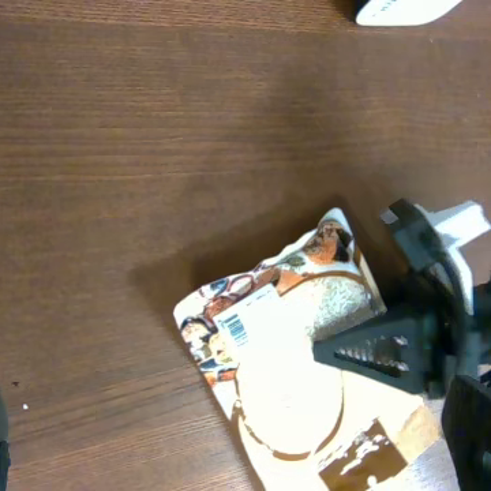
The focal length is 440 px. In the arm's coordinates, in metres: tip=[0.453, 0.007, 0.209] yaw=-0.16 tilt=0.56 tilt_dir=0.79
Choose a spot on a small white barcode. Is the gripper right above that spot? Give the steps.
Small white barcode: at (233, 325)
Spot straight below the gripper: (116, 291)
Error right in the image ≈ 0.079 m
Error up in the image ≈ -0.025 m
Image right, in the arm's axes = (cos(yaw), sin(yaw)) = (cos(-0.16), sin(-0.16)) = (0.987, -0.159)
Image up, in the arm's axes = (-sin(yaw), cos(yaw)) = (0.159, 0.987)
Move = error right * image right + error up * image up = 0.079 * (0.987, -0.159) + (-0.025) * (0.159, 0.987) = (0.074, -0.037) m
New position = tip + move = (0.453, 0.007) + (0.074, -0.037) = (0.527, -0.030) m
Distance to move = sqrt(0.074^2 + (-0.037)^2) = 0.083 m
Lined up (within 0.02 m)? 0.083 >= 0.02, so no
